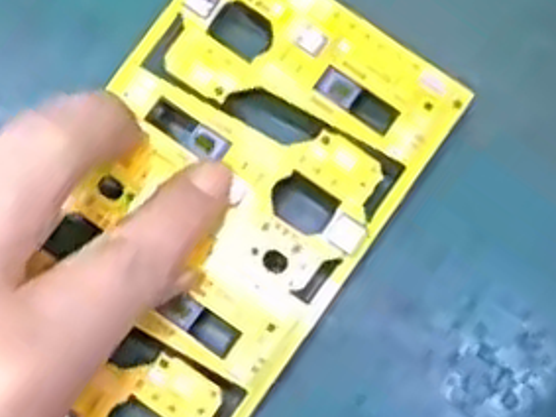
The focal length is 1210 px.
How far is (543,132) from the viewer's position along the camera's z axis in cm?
32.9

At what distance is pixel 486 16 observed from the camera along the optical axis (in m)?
0.34

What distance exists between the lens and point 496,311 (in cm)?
32.4

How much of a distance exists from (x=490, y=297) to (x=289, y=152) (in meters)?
0.07

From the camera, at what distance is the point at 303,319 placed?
1.002 feet

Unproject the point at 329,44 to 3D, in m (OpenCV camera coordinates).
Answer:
(0.013, -0.043, 0.317)

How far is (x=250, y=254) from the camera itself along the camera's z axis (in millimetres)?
309

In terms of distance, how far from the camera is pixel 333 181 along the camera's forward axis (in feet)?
1.02

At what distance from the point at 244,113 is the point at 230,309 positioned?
0.05m

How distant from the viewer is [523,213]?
326 mm

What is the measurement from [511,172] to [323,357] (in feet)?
0.23

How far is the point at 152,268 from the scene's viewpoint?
0.28m

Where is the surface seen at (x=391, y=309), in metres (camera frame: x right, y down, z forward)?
(0.031, 0.027, 0.325)

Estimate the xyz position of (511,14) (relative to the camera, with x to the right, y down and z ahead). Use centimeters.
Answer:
(6.5, -5.4, 33.5)

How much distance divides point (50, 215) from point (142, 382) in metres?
0.06

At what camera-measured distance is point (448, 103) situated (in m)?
0.32
